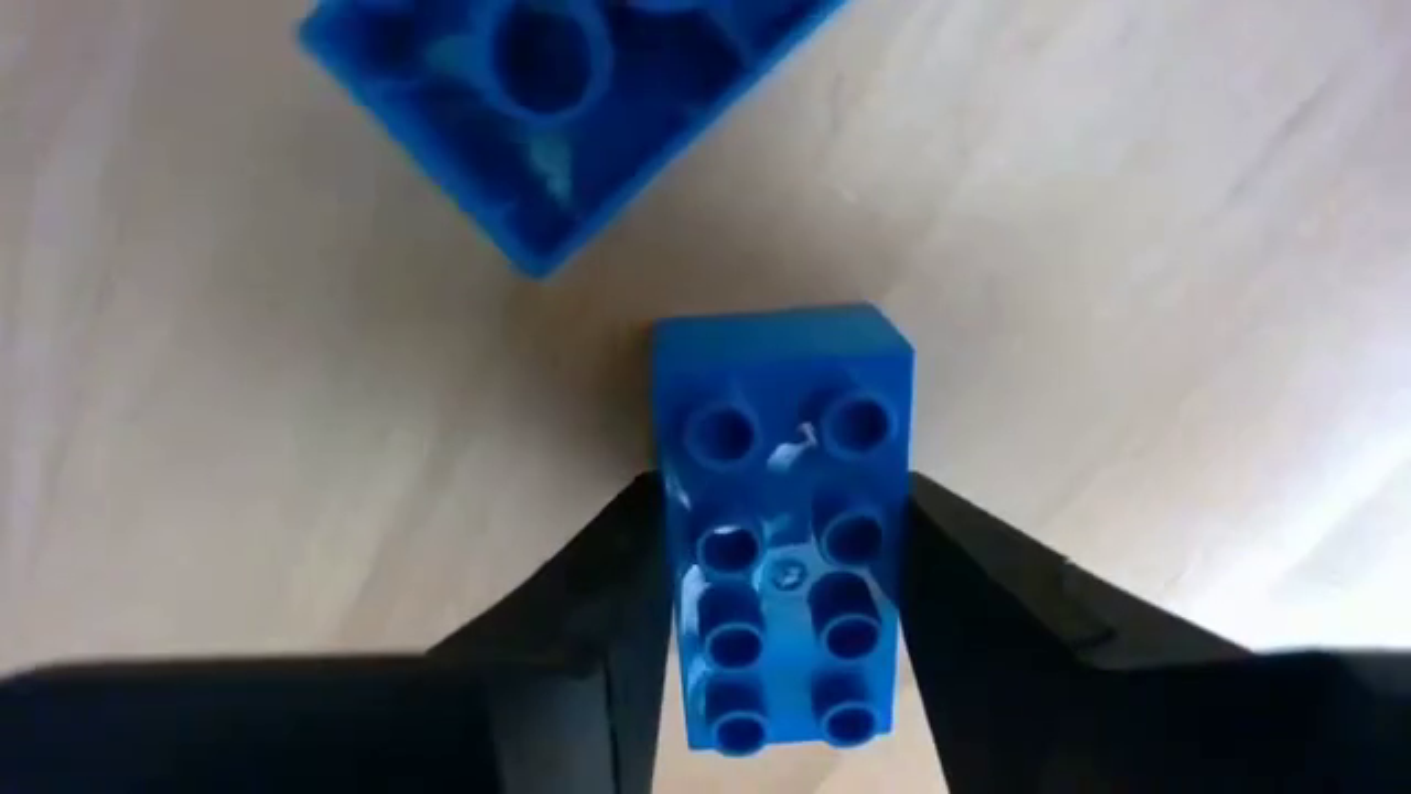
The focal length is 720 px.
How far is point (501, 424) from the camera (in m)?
0.11
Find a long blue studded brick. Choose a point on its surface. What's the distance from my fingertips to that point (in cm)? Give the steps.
Where the fingertips would meet: at (771, 518), depth ≈ 10.9 cm
Long blue studded brick: at (781, 387), depth ≈ 8.6 cm
Ahead = object depth - fingertip depth = 8.6 - 10.9 = -2.3 cm
Right of the fingertips ≈ -0.1 cm
Down from the fingertips ≈ -2.0 cm
Total distance = sqrt(ahead^2 + right^2 + down^2) = sqrt((-2.3)^2 + (-0.1)^2 + (-2.0)^2) = 3.0 cm
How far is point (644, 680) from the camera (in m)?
0.08
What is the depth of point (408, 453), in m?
0.11
